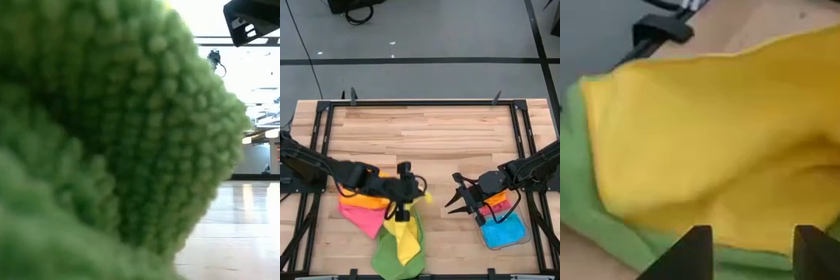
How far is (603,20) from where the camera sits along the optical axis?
1937 mm

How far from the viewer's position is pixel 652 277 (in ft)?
0.253

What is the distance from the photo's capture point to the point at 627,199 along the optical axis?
28.6 cm

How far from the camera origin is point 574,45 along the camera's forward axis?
179.7 cm

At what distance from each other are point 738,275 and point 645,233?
62 millimetres

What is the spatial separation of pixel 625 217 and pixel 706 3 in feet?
1.090

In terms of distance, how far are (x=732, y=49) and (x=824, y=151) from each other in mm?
198

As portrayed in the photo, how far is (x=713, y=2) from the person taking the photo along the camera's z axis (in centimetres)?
55.5

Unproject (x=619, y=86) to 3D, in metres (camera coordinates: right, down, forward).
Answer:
(-0.058, -0.038, 0.353)

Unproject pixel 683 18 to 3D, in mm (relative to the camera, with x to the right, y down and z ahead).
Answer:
(-17, -131, 527)

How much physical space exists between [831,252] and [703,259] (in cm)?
2.4

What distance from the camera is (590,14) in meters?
1.963

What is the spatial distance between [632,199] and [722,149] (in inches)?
2.62

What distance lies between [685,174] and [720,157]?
0.083 feet

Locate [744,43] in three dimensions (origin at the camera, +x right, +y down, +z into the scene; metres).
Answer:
(0.046, -0.098, 0.494)

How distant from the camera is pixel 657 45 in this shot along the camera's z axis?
48.9cm

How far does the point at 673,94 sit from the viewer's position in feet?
1.101

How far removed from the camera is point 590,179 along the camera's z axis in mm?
302
